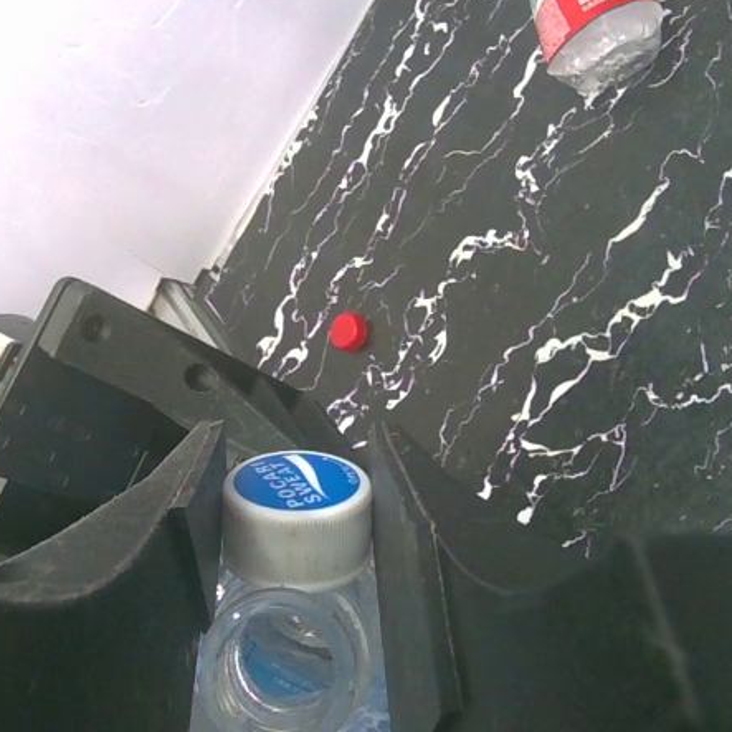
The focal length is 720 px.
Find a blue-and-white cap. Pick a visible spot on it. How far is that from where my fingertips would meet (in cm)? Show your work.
Where the fingertips would meet: at (301, 434), depth ≈ 14.9 cm
Blue-and-white cap: at (298, 514), depth ≈ 12.8 cm
Forward = object depth - fingertip depth = 12.8 - 14.9 = -2.1 cm
Right of the fingertips ≈ 0.0 cm
Down from the fingertips ≈ 1.2 cm
Total distance = sqrt(forward^2 + right^2 + down^2) = sqrt((-2.1)^2 + 0.0^2 + 1.2^2) = 2.4 cm
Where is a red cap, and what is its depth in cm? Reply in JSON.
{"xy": [349, 331], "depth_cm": 59.6}
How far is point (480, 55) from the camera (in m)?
0.57
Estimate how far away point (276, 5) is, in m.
0.69
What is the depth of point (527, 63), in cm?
53.3
